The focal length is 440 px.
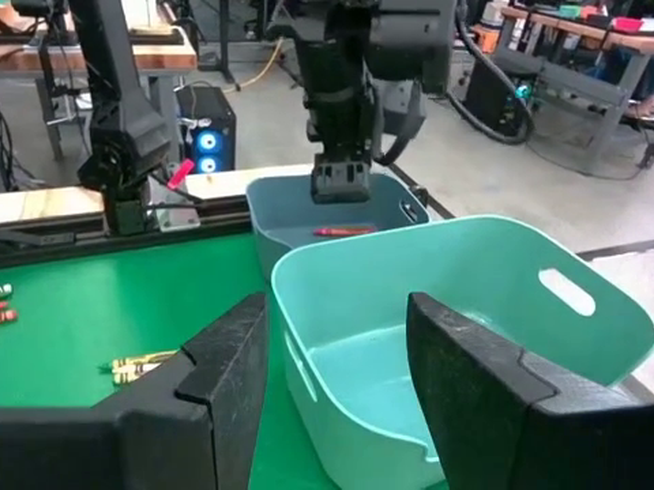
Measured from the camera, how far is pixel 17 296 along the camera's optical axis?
0.460m

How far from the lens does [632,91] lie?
9.805ft

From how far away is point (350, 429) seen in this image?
261mm

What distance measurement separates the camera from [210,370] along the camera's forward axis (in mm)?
67

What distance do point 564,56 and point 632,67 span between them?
31.65 inches

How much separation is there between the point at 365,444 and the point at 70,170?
2360 mm

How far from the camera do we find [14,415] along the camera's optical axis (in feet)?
0.112

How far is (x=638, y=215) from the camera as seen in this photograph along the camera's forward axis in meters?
2.520

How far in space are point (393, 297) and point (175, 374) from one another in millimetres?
399

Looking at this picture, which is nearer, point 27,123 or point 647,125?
point 27,123

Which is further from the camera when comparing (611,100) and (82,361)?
(611,100)

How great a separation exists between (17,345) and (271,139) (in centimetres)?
267.5

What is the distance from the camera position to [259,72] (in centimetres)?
417.2

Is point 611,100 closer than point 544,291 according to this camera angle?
No

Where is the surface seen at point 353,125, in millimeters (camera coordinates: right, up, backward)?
(25, 114, -423)

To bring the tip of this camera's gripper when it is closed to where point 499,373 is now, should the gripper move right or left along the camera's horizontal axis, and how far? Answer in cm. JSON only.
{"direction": "right", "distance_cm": 2.1}

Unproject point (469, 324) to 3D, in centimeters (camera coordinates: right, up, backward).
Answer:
(2.8, -1.6, -8.8)

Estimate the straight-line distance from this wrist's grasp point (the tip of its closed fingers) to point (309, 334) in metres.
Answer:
0.321

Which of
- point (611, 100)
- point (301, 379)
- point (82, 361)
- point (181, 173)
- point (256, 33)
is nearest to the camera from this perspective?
point (301, 379)

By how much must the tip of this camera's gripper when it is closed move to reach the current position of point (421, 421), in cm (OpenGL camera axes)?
(7.6, -13.5, -27.7)

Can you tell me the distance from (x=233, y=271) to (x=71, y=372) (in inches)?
8.01

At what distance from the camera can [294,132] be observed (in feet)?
10.195

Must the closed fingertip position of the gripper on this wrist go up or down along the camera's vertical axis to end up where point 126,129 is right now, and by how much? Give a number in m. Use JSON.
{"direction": "up", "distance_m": 0.138}

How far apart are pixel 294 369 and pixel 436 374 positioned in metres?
0.257

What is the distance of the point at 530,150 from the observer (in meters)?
3.167

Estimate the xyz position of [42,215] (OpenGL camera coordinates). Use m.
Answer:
(-0.381, 0.039, -0.571)

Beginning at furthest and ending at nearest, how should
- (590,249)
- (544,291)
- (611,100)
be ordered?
1. (611,100)
2. (590,249)
3. (544,291)
